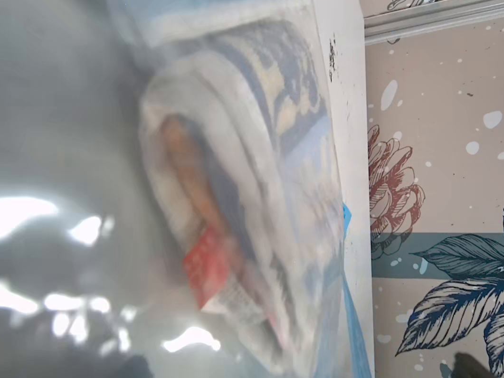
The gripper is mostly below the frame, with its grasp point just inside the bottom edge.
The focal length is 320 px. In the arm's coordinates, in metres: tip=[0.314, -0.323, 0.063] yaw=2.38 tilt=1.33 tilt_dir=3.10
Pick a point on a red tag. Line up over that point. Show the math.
Red tag: at (210, 283)
Spot straight below the gripper: (167, 354)
Gap right in the image ~ 0.023 m
Gap up in the image ~ 0.021 m
Image right, in the arm's axes = (cos(yaw), sin(yaw)) = (cos(2.38), sin(2.38)) = (-0.724, 0.690)
Image up, in the arm's axes = (-sin(yaw), cos(yaw)) = (-0.690, -0.724)
Move = gap right * image right + gap up * image up = 0.023 * (-0.724, 0.690) + 0.021 * (-0.690, -0.724) = (-0.031, 0.001) m
Goal = tip + move = (0.314, -0.323) + (-0.031, 0.001) = (0.283, -0.322) m
Distance to move = sqrt((-0.031)**2 + 0.001**2) = 0.031 m
Lined up before the move (within 0.02 m)? 0.031 >= 0.02, so no
